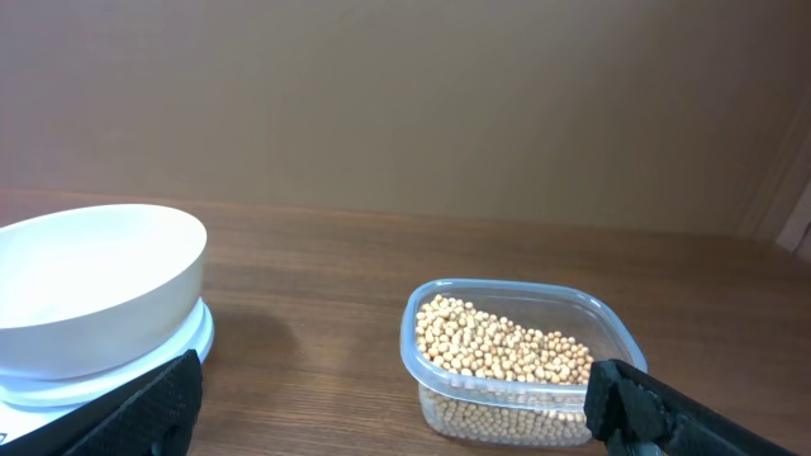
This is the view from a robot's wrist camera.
Where should a highlight box go to cover the white scale near (38, 400), right or left? left
Swinging the camera to the right, is the white bowl near (103, 261) lost from view later or earlier than the middle of the current shot? earlier
